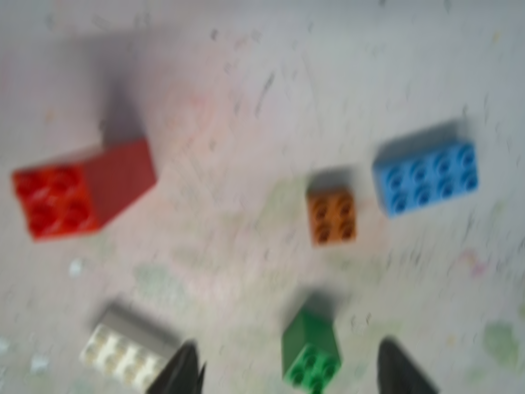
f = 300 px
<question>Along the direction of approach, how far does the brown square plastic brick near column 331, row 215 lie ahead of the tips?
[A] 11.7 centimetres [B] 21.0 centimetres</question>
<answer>[A]</answer>
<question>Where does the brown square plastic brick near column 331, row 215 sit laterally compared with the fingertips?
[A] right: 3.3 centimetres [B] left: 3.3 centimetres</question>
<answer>[A]</answer>
